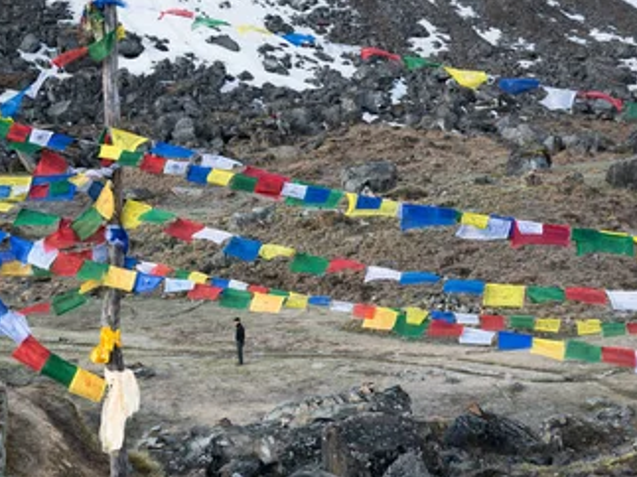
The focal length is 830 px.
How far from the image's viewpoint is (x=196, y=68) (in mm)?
44459

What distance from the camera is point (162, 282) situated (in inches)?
260

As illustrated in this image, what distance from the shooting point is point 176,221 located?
712cm

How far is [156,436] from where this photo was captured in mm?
12758

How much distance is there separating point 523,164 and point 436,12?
102 ft

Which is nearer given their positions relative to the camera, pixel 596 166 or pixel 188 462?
pixel 188 462

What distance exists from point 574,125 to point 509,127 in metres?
4.75

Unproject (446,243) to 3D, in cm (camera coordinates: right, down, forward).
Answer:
(373, 16, 2450)

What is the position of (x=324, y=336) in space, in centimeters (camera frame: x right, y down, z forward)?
(13, 231, 1951)

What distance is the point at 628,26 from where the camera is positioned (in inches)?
2437

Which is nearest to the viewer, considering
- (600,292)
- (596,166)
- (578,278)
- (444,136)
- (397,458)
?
(600,292)

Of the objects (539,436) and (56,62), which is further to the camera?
(539,436)

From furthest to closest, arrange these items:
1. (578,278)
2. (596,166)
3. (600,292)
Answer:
(596,166), (578,278), (600,292)

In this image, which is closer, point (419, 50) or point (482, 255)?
point (482, 255)

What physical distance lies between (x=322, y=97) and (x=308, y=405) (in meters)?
30.3

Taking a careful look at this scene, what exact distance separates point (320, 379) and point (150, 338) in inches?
203

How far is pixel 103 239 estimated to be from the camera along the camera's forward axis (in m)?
6.64

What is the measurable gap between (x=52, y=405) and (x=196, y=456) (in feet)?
7.42

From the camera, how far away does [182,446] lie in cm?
1203

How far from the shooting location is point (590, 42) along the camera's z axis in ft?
189

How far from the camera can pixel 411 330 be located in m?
6.88

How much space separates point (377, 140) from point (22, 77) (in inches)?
664

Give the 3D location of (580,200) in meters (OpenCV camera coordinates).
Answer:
(7.91, -1.13, 25.70)
